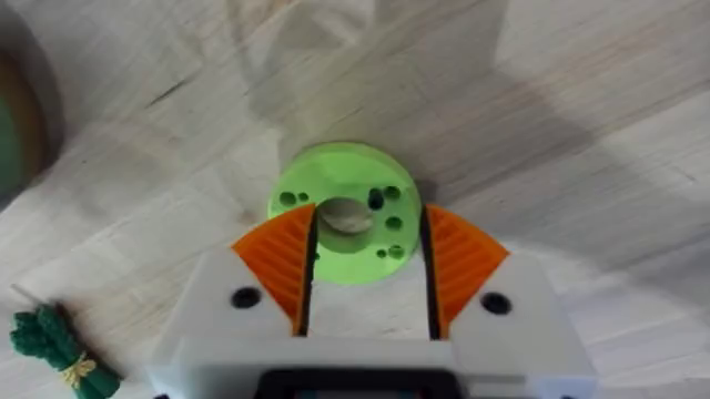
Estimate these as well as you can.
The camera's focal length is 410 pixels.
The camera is 8.1 in above the table.
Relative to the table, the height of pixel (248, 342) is 6.0 in.
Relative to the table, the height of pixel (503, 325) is 5.6 in.
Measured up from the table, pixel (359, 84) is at 0.0 in.
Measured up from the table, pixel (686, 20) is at 0.0 in.
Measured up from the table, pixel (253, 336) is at 5.9 in.
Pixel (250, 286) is 5.3 in above the table.
